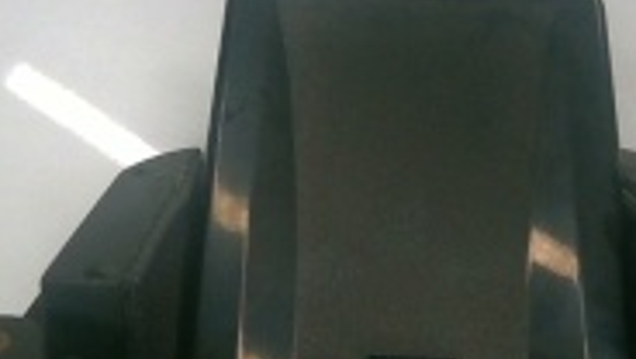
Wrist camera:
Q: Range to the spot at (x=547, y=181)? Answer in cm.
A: 8.5
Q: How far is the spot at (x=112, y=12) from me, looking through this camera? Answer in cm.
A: 14.4
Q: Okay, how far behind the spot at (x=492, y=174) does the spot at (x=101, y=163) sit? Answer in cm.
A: 4.7
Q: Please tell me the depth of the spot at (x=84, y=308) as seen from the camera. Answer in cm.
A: 6.9
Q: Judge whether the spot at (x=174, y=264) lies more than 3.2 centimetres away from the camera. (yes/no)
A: Yes
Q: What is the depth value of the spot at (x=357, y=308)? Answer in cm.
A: 7.8
